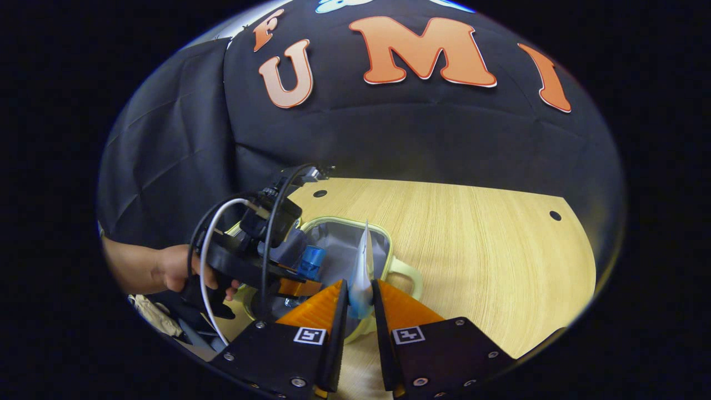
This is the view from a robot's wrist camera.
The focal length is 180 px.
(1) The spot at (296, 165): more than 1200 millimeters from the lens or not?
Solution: no
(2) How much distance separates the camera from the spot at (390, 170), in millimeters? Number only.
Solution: 574
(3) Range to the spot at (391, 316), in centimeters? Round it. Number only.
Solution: 8
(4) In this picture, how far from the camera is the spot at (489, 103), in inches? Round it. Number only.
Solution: 11
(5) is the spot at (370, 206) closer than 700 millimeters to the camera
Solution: yes
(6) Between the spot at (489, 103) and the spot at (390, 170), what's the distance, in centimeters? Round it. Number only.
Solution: 40
